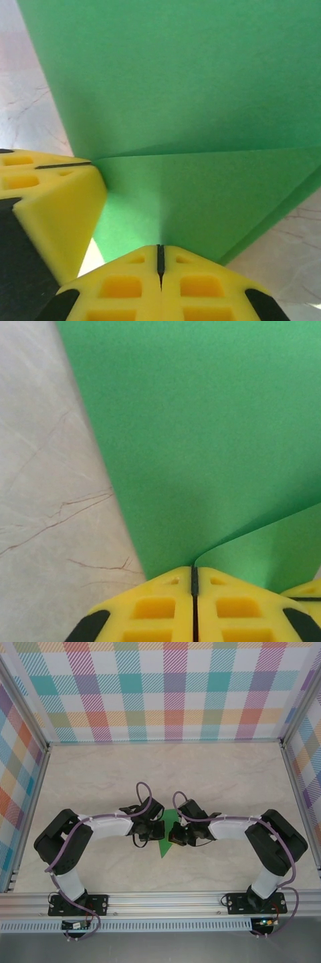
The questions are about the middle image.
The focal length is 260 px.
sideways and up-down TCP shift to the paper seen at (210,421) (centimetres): 1 to the right, 5 up
